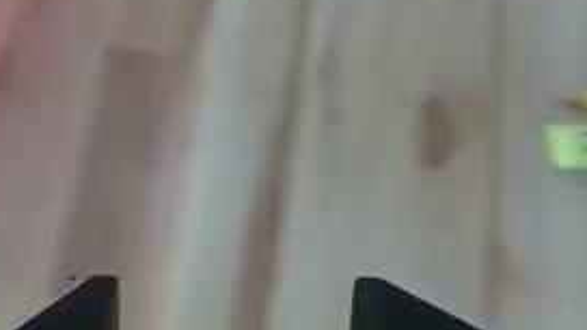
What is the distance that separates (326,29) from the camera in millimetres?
332

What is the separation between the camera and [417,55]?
0.342m

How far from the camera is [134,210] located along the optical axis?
0.914 ft

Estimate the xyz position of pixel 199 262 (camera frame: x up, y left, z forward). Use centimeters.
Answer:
(-3.9, 3.9, 28.0)

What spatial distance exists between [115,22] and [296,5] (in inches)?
3.34

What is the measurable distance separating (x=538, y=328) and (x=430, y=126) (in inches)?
3.88

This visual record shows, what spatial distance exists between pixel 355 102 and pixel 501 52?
0.269ft

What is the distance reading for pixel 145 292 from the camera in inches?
10.61

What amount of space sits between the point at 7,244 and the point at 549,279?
231mm

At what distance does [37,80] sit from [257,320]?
135 millimetres

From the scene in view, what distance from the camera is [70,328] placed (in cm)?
8.1

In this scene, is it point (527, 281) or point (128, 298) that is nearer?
point (128, 298)

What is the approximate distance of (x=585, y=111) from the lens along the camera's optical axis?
0.358 meters

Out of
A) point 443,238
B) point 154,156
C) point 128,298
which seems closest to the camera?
point 128,298

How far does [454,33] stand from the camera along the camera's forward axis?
0.352 m

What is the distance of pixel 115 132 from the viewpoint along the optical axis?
0.287 meters

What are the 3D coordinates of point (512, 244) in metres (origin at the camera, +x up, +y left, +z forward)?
(-0.035, -0.094, 0.323)

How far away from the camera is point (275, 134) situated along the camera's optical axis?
0.307 metres

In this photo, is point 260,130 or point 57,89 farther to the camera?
point 260,130

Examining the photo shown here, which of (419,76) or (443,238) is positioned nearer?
(443,238)

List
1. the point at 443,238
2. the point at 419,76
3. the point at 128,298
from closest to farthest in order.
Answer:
the point at 128,298 → the point at 443,238 → the point at 419,76

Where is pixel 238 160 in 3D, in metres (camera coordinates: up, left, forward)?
(0.002, 0.024, 0.299)

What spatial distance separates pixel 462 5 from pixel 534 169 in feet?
0.283
